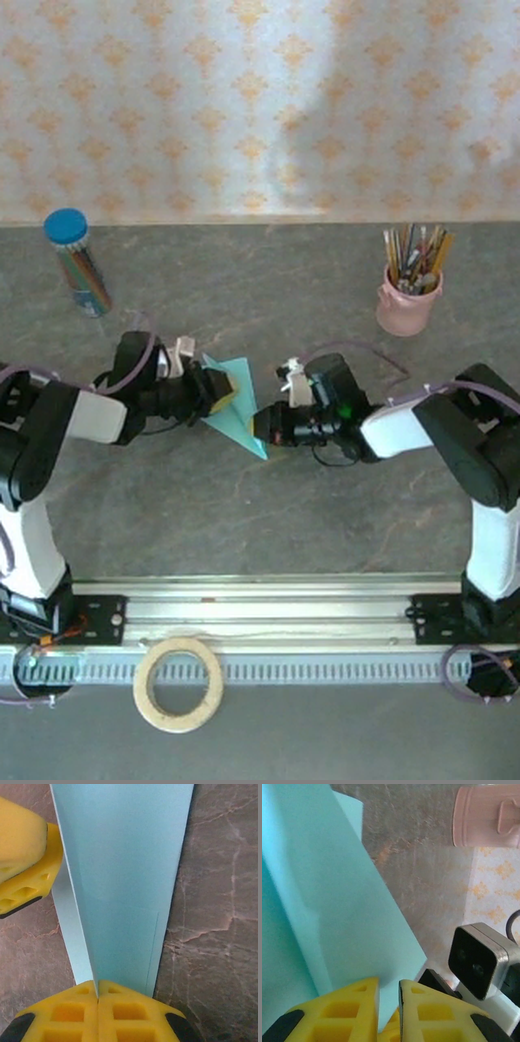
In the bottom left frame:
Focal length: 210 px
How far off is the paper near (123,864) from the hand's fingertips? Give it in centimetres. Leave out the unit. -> 5.6
